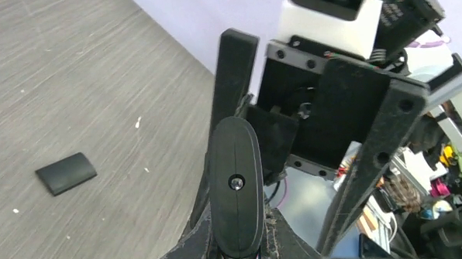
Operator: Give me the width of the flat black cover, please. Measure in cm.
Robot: 4.0
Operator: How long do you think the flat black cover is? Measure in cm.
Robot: 6.4
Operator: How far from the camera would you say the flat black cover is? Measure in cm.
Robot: 42.8
